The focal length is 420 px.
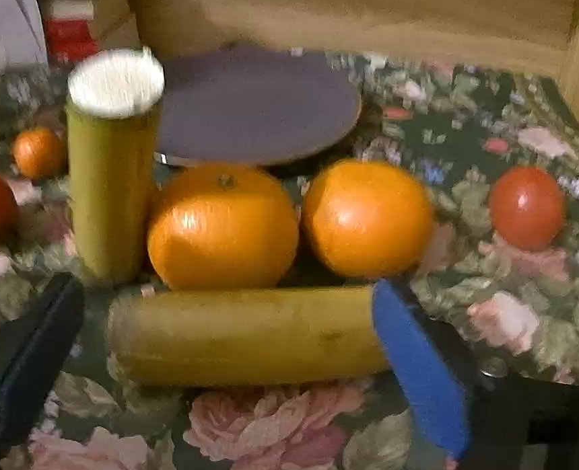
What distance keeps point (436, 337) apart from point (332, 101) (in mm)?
255

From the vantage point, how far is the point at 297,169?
0.26 m

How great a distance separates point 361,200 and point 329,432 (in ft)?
0.31

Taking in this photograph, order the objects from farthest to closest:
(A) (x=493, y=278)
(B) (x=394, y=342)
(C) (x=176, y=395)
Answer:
(A) (x=493, y=278) → (C) (x=176, y=395) → (B) (x=394, y=342)

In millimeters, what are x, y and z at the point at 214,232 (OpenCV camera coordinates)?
(-28, -1, 157)

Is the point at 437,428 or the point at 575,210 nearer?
the point at 437,428

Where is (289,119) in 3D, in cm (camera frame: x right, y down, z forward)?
(0.1, -8.6, 30.2)

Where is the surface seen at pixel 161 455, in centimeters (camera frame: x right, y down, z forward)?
(-4.1, 7.9, 12.7)

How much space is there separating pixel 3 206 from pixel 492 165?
1.048 ft

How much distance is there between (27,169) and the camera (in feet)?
0.79

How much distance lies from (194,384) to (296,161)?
0.17 meters

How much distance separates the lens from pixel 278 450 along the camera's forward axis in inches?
5.19

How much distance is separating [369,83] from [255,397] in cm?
32.9

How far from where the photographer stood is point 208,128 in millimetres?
295

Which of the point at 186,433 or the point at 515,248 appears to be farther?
the point at 515,248

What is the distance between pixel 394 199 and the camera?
176mm

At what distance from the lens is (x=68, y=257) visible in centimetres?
20.0

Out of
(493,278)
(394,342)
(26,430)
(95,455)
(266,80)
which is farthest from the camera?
(266,80)

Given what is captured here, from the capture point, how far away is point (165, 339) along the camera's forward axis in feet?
0.44

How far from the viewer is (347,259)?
0.590 ft

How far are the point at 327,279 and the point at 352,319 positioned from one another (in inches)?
2.23

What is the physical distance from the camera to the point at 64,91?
32.2cm

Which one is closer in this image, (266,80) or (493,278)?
(493,278)
